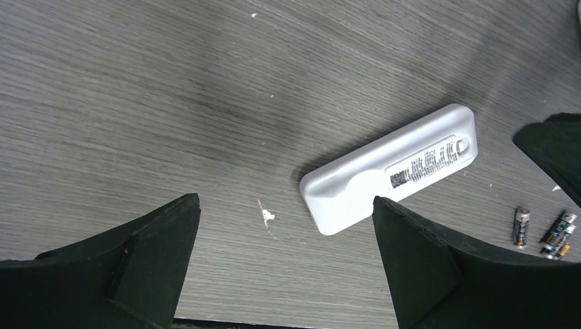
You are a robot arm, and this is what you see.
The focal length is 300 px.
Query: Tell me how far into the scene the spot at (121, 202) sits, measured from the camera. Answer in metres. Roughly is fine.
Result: Roughly 0.18 metres.
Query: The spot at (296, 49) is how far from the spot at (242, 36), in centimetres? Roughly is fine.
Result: Roughly 3 centimetres.
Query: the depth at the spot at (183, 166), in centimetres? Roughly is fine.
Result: Roughly 18 centimetres.
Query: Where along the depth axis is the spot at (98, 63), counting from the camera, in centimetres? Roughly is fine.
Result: Roughly 15 centimetres.
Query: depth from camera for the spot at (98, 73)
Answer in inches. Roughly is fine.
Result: Roughly 6 inches.
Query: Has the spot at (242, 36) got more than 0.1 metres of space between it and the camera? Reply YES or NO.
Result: YES.
